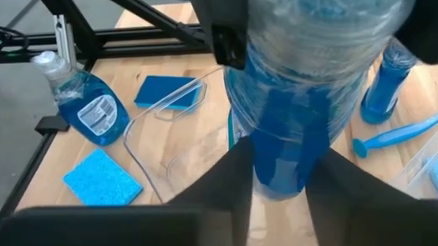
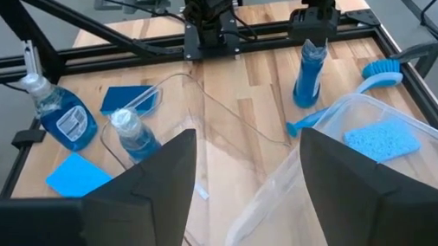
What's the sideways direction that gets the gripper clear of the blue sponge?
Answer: left
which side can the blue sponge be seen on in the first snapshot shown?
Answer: left
